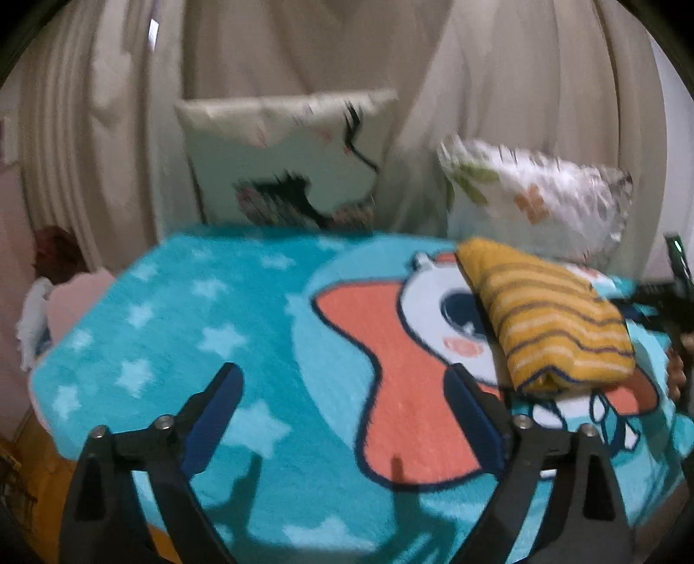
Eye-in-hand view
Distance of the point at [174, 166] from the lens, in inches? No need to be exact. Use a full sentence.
In camera coordinates, the point at [174, 166] has a depth of 18 in.
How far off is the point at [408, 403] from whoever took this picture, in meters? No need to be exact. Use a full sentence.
The point at [408, 403] lies at roughly 0.21 m from the camera.
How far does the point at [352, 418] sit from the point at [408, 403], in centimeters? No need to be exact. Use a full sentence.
The point at [352, 418] lies at a distance from the point at [408, 403] of about 5 cm.
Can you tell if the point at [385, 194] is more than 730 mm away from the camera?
no
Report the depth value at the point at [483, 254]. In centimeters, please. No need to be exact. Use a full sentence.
The camera is separated from the point at [483, 254] by 35 cm.
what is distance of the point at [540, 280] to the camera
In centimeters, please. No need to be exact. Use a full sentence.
Measured from the camera, the point at [540, 280] is 26 cm away.
